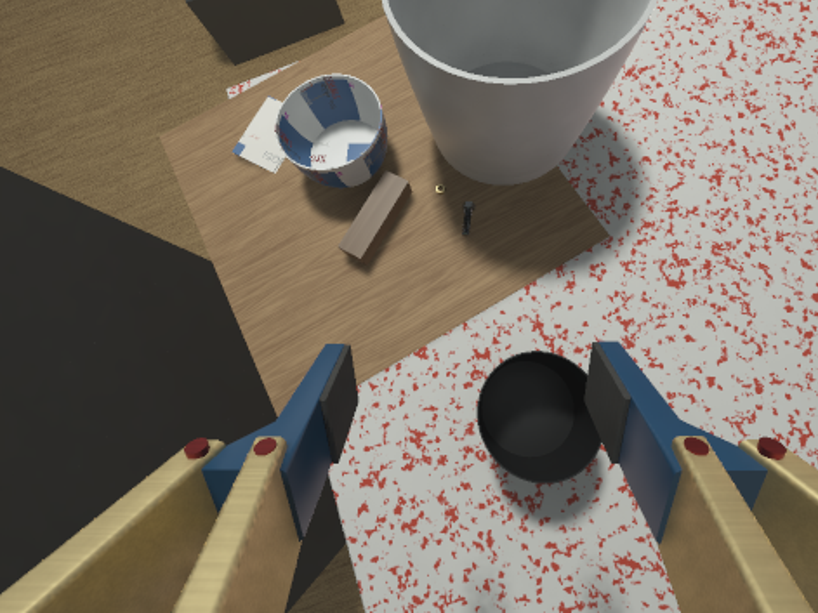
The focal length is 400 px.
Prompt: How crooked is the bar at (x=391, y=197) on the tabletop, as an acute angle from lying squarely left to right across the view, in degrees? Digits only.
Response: 60

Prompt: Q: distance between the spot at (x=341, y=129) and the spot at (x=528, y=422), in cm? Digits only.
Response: 38.5

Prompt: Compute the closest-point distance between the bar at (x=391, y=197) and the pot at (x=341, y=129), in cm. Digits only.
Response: 1.1

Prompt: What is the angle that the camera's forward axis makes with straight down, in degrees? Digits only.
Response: 15

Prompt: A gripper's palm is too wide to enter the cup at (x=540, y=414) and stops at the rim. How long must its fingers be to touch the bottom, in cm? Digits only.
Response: 8.6

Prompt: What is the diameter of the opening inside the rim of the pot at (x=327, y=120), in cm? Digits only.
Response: 11.0

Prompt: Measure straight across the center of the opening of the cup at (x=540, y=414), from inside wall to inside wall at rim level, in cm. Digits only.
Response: 9.1

